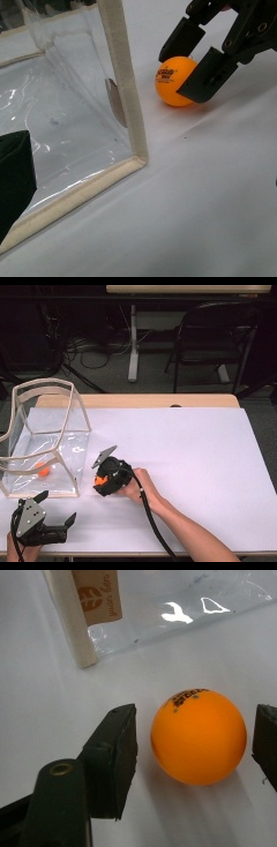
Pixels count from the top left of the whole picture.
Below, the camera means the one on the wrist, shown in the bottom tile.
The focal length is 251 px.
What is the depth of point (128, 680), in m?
0.137
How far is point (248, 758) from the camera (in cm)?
12.3
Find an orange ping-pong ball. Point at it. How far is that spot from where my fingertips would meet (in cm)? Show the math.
Where the fingertips would meet: at (194, 727), depth ≈ 11.2 cm
Orange ping-pong ball: at (199, 736), depth ≈ 8.9 cm
Forward = object depth - fingertip depth = 8.9 - 11.2 = -2.3 cm
Right of the fingertips ≈ 0.0 cm
Down from the fingertips ≈ 0.2 cm
Distance = √(forward² + right² + down²) = √((-2.3)² + 0.0² + 0.2²) = 2.3 cm
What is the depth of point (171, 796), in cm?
11.6
